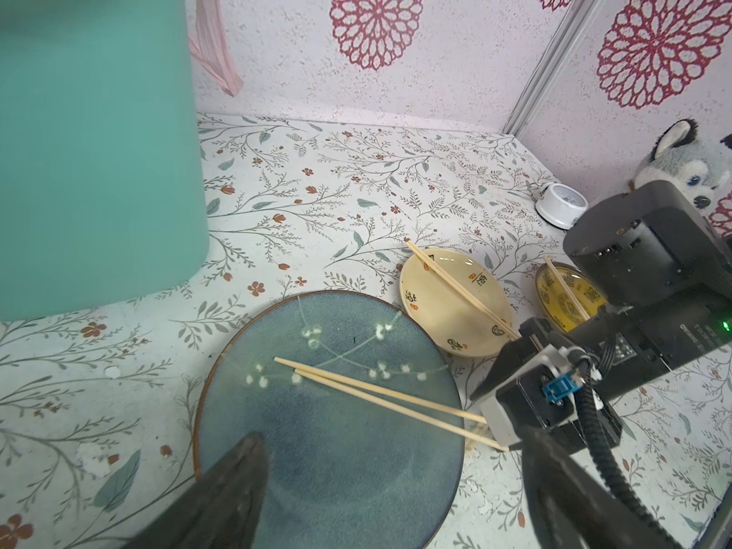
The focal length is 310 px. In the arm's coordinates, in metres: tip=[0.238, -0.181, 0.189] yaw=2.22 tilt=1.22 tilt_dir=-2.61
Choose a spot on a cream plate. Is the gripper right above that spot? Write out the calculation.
Cream plate: at (462, 330)
Going straight down, the gripper lands at: (330, 512)
Error right in the picture ≈ 0.129 m
Error up in the picture ≈ 0.165 m
Picture right, in the arm's axes = (cos(yaw), sin(yaw)) = (cos(2.22), sin(2.22)) = (-0.605, 0.797)
Picture up, in the arm's axes = (-sin(yaw), cos(yaw)) = (-0.797, -0.605)
Move = error right × picture right + error up × picture up = 0.129 × (-0.605, 0.797) + 0.165 × (-0.797, -0.605) = (-0.210, 0.003) m
Target = tip + move = (0.238, -0.181) + (-0.210, 0.003) = (0.028, -0.178) m
Length of the move = √((-0.210)² + 0.003²) = 0.210 m
Lined up (within 0.02 m)? 0.210 ≥ 0.02, so no
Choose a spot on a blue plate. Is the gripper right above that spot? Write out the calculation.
Blue plate: at (364, 467)
Going straight down, the gripper lands at: (330, 512)
Error right in the picture ≈ 0.023 m
Error up in the picture ≈ 0.028 m
Picture right, in the arm's axes = (cos(yaw), sin(yaw)) = (cos(2.22), sin(2.22)) = (-0.605, 0.797)
Picture up, in the arm's axes = (-sin(yaw), cos(yaw)) = (-0.797, -0.605)
Move = error right × picture right + error up × picture up = 0.023 × (-0.605, 0.797) + 0.028 × (-0.797, -0.605) = (-0.036, 0.001) m
Target = tip + move = (0.238, -0.181) + (-0.036, 0.001) = (0.202, -0.180) m
Length of the move = √((-0.036)² + 0.001²) = 0.036 m
Lined up (within 0.02 m)? 0.036 ≥ 0.02, so no
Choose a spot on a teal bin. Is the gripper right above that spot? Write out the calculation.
Teal bin: at (96, 222)
Going straight down, the gripper lands at: (330, 512)
Error right in the picture ≈ -0.185 m
Error up in the picture ≈ 0.134 m
Picture right, in the arm's axes = (cos(yaw), sin(yaw)) = (cos(2.22), sin(2.22)) = (-0.605, 0.797)
Picture up, in the arm's axes = (-sin(yaw), cos(yaw)) = (-0.797, -0.605)
Move = error right × picture right + error up × picture up = -0.185 × (-0.605, 0.797) + 0.134 × (-0.797, -0.605) = (0.005, -0.229) m
Target = tip + move = (0.238, -0.181) + (0.005, -0.229) = (0.243, -0.410) m
Length of the move = √(0.005² + (-0.229)²) = 0.229 m
Lined up (within 0.02 m)? 0.229 ≥ 0.02, so no
